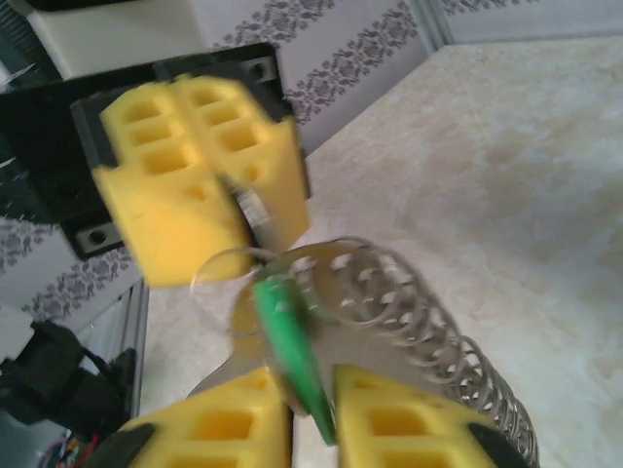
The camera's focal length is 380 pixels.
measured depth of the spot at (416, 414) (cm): 7.1
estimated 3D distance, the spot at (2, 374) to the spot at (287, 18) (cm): 64.0
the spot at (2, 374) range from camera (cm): 37.2
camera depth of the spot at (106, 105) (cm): 10.8
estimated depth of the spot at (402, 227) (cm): 41.4
